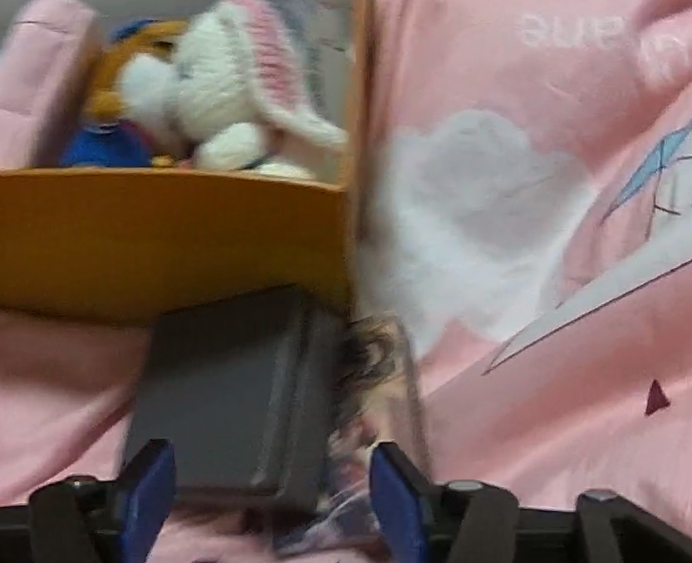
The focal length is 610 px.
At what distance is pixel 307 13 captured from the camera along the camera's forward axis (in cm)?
23.3

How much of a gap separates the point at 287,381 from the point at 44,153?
14.0 cm

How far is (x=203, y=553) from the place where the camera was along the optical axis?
21.5cm

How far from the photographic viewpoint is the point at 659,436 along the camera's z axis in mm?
164

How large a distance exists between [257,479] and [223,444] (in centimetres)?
2.0

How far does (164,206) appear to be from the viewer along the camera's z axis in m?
0.178

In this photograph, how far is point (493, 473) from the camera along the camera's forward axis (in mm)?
203

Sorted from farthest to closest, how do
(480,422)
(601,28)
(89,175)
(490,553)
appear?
(601,28) → (480,422) → (89,175) → (490,553)

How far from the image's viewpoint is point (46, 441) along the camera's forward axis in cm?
23.1

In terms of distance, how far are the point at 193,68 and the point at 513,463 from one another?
18.7cm

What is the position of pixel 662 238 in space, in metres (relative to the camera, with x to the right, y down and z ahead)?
(0.102, -0.014, 0.182)

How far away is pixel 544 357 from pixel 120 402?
0.555 feet

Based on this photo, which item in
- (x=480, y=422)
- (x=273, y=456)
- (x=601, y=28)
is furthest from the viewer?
(x=601, y=28)

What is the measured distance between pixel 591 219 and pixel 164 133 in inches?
7.01

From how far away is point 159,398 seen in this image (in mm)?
225

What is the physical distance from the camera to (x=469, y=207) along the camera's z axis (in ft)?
0.854

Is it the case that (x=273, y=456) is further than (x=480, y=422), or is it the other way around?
(x=480, y=422)

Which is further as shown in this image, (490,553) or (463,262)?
(463,262)

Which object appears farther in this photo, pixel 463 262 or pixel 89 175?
pixel 463 262

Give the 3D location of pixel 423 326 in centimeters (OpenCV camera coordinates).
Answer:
(3.2, 1.8, 25.5)

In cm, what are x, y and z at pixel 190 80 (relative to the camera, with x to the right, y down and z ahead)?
(-5.9, -7.9, 22.8)

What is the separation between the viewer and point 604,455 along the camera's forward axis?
169 millimetres

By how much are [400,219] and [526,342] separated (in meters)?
0.087
